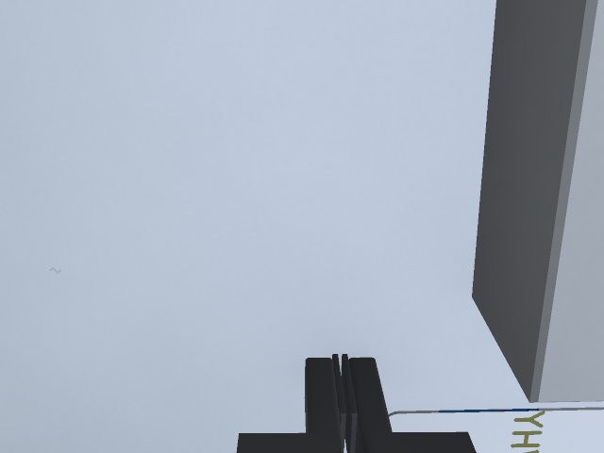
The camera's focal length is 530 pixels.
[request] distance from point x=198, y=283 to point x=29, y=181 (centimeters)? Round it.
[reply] 4
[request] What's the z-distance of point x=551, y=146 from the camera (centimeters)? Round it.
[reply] 6
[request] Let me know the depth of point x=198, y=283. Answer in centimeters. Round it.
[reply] 10
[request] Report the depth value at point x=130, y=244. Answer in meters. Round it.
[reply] 0.10
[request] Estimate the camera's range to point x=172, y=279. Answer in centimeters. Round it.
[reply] 10
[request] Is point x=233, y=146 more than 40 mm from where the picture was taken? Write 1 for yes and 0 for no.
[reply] 1
